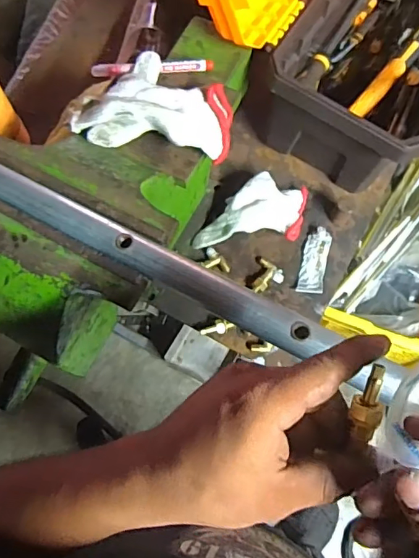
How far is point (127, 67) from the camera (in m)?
0.54
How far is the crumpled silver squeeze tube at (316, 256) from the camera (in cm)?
65.7
